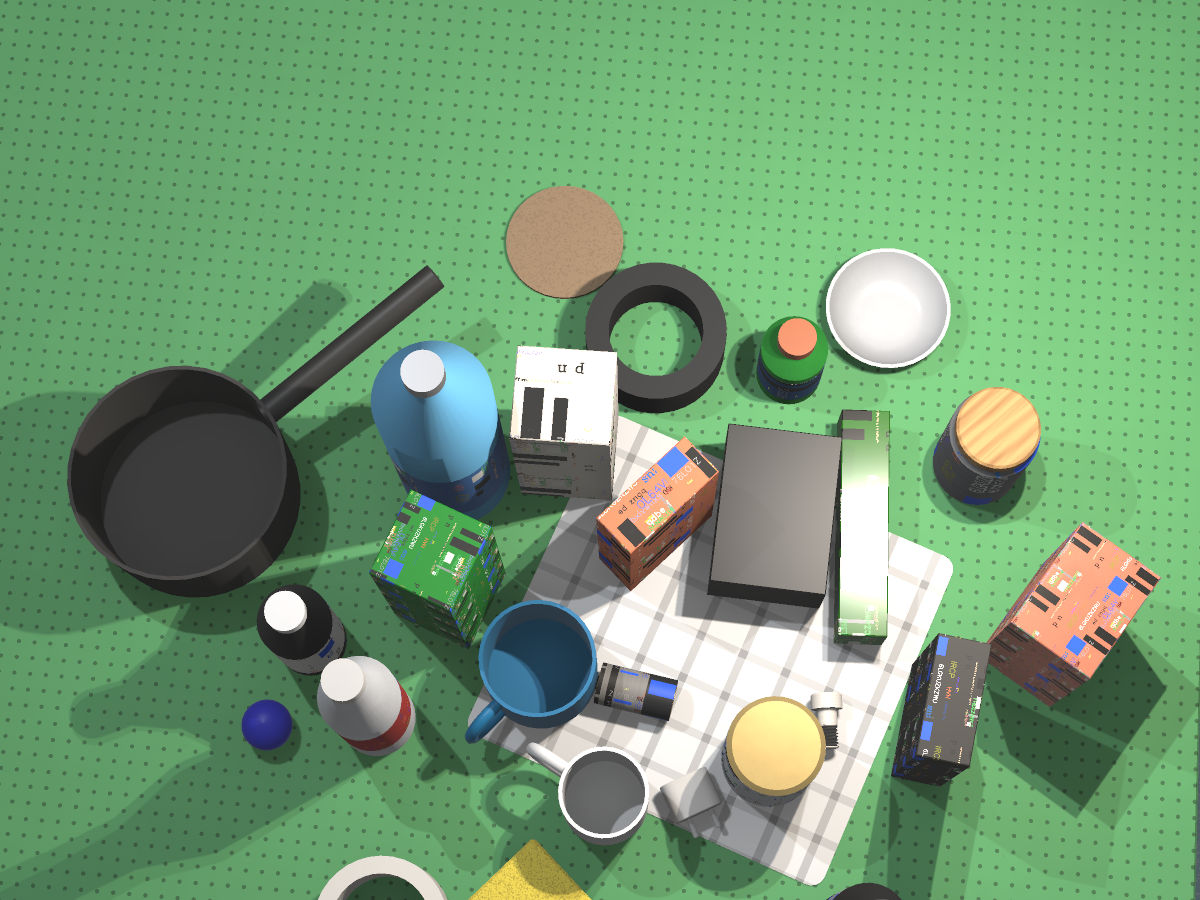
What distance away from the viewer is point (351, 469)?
6.169 ft

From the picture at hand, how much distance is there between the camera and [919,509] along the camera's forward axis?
186.6 centimetres

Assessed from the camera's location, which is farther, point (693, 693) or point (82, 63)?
point (82, 63)

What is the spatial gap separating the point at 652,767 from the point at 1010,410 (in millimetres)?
395

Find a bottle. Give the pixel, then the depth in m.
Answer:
(301, 629), 1.719 m

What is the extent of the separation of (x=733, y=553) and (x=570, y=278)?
28.2 centimetres

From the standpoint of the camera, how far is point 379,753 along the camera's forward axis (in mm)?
1810

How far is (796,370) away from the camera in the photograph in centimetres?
180.8

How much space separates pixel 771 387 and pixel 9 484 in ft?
2.046

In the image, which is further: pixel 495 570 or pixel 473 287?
pixel 473 287

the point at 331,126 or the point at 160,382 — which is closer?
the point at 160,382

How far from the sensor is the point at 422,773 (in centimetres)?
182.3

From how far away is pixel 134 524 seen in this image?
1868 millimetres

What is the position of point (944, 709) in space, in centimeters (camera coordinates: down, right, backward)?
(18.6, 24.7, -166.0)

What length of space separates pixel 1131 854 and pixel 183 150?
3.159 feet

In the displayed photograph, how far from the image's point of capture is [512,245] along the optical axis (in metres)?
1.918

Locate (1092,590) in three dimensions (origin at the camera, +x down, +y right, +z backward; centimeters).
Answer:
(10.2, 35.7, -167.8)

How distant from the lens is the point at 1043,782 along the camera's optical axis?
5.954 ft
